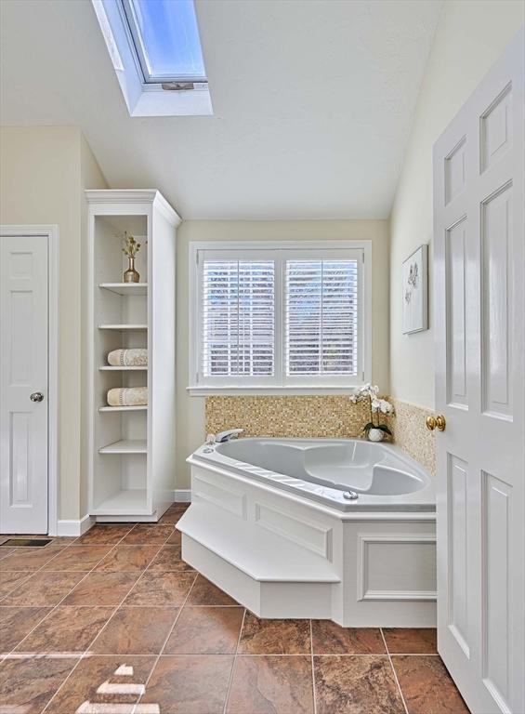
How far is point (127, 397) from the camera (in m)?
3.131
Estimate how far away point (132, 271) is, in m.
3.246
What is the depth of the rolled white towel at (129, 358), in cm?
310.0
